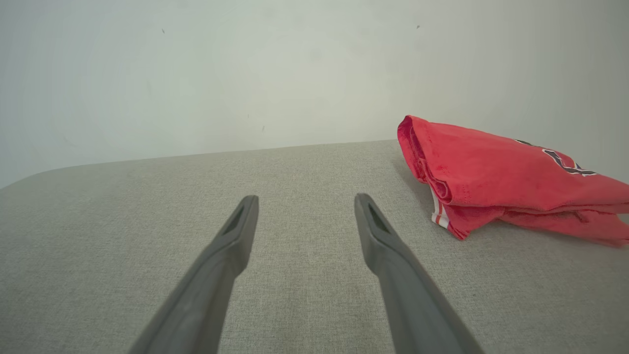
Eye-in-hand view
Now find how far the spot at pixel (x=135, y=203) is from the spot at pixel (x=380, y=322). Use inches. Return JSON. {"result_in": 13.3}
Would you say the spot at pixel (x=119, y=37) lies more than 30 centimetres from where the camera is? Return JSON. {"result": true}
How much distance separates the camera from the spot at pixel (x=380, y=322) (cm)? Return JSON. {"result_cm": 17.9}
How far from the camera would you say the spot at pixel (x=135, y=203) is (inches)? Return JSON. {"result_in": 12.7}
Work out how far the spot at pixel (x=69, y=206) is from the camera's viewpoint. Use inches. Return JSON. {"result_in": 13.0}
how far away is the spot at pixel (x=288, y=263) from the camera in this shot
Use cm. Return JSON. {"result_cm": 22.4}
